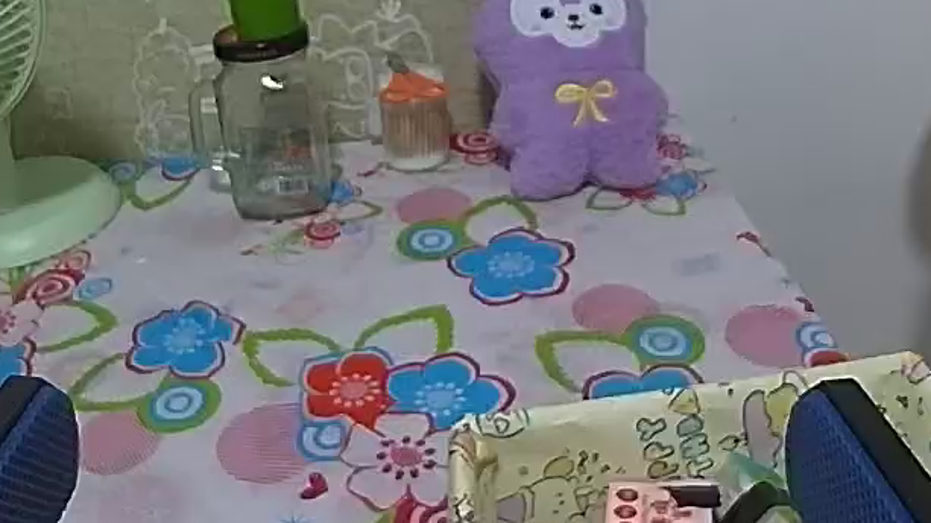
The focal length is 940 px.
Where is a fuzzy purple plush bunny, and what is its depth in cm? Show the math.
Position in the image: (559, 31)
Endpoints: (496, 83), (643, 47)
Size in pixels = sqrt((643 - 496)**2 + (83 - 47)**2) = 151 px
Real size ~ 11.8 cm
Depth = focal length * real size / size in pixels = 940 * 11.8 / 151 = 73.5 cm
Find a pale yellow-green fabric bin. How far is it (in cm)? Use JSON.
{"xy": [526, 478], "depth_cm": 34.2}
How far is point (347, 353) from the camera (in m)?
0.543
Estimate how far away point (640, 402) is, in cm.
33.6
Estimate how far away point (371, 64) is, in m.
0.813
